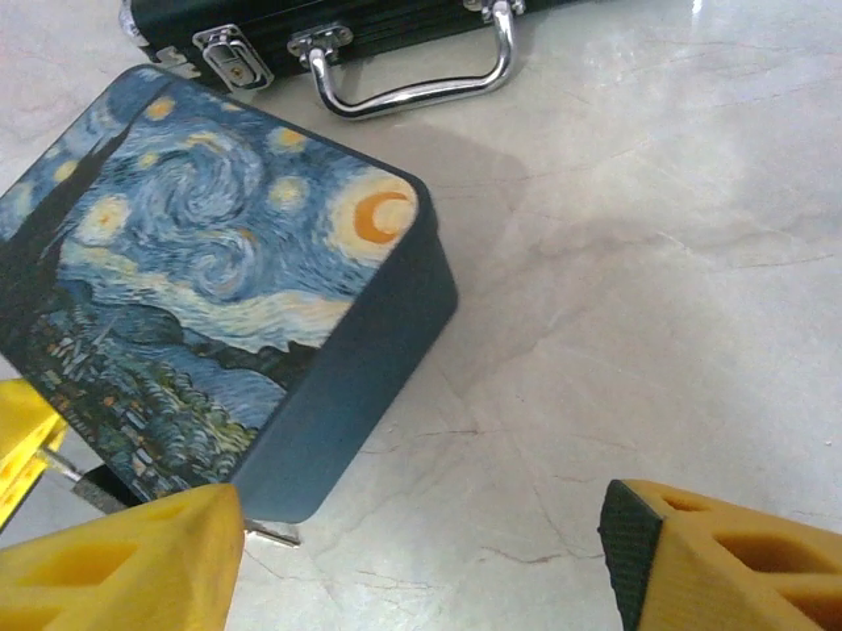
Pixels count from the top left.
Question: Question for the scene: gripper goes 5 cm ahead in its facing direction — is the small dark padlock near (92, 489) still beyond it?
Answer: Yes.

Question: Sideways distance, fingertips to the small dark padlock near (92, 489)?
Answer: With respect to the gripper tips, the lateral displacement of the small dark padlock near (92, 489) is 11.3 cm left.

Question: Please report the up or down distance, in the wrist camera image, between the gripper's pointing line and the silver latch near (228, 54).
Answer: In the tool frame, the up-or-down offset from the tool line to the silver latch near (228, 54) is 7.8 cm up.

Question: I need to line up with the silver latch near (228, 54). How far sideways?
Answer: The off-center distance of the silver latch near (228, 54) from the gripper centerline is 10.1 cm left.

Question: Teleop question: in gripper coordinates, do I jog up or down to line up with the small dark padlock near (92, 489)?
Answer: In the gripper's frame, the vertical direction toward the small dark padlock near (92, 489) is down.

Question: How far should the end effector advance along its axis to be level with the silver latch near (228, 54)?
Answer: The silver latch near (228, 54) lies ahead of the gripper tips, along the gripper axis, by 23.6 cm.

